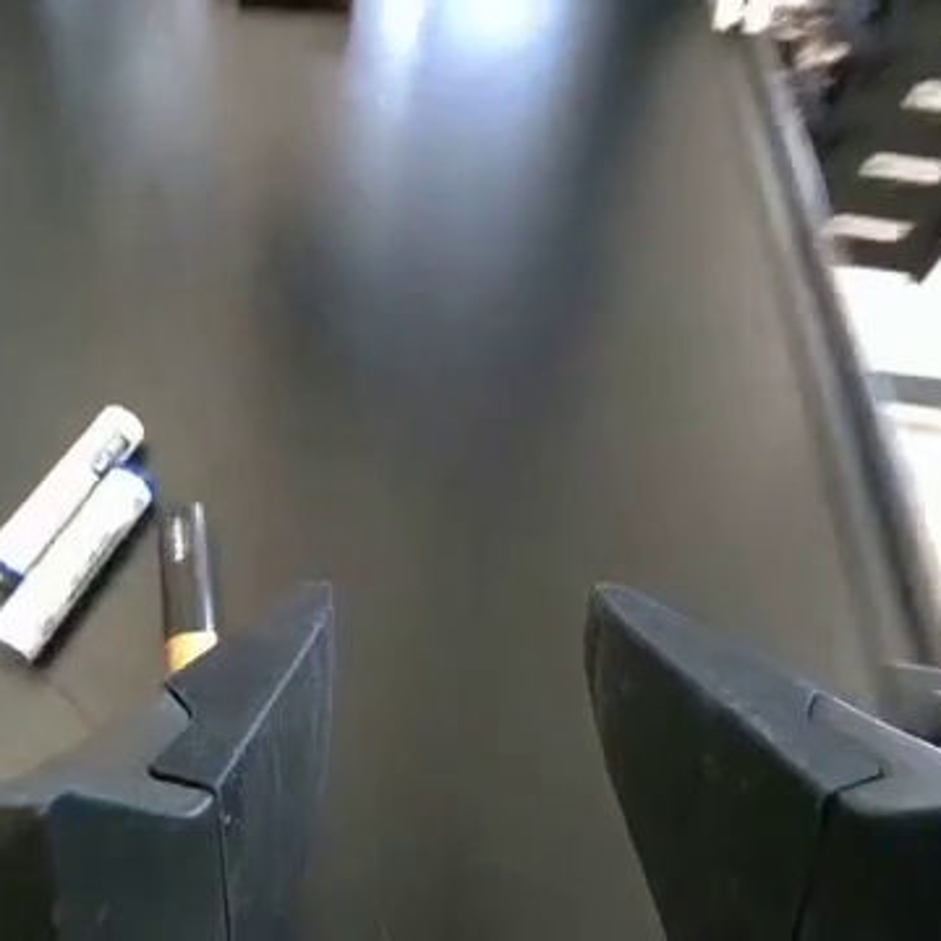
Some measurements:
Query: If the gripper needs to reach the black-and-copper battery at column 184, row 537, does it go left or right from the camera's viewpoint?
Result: Left
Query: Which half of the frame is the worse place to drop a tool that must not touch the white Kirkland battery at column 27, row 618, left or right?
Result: Left
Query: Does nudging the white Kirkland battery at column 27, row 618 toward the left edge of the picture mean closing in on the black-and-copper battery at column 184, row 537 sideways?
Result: No
